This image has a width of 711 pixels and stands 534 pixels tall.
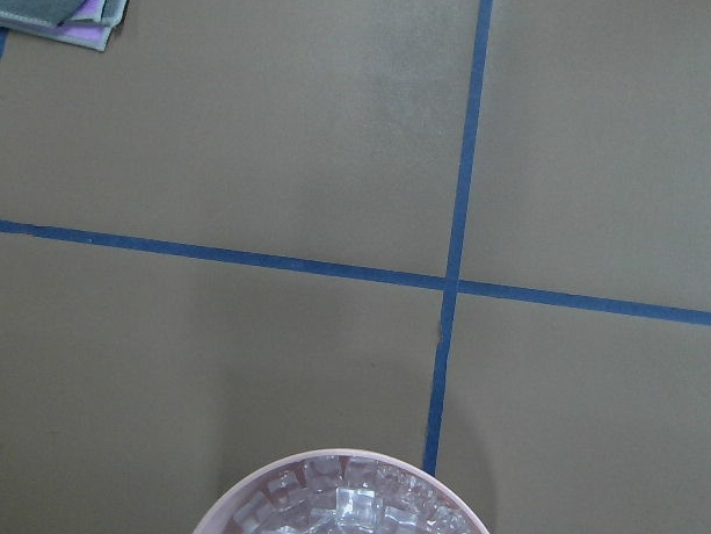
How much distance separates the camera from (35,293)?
428 mm

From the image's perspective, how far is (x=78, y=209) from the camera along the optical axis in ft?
1.423

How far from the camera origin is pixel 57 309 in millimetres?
425

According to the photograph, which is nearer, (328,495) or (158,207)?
(328,495)

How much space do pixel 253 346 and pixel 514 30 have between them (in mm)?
327

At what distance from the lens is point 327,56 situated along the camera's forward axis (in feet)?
1.438

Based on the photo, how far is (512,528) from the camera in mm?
391

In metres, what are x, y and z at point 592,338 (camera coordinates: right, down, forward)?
(0.178, 0.054, 0.404)

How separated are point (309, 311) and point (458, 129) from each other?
0.186m

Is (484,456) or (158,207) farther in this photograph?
(158,207)

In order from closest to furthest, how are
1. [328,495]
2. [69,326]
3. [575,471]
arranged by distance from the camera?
[328,495] → [575,471] → [69,326]

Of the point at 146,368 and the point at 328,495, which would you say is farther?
the point at 146,368

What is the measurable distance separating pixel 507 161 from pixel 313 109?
0.160 m

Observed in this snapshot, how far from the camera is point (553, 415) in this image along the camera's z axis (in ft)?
1.309

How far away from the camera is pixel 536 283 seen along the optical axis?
0.410 meters

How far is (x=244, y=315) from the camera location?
418mm

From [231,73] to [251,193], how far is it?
102 millimetres

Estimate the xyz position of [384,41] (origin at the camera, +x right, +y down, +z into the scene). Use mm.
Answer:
(24, -184, 438)

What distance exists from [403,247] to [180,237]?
177mm

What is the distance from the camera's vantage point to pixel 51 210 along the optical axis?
0.435 meters

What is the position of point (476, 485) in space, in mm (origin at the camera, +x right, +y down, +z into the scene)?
(89, 161, 396)

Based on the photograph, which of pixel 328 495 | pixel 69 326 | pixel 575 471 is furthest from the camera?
pixel 69 326

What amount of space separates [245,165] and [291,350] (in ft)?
0.499
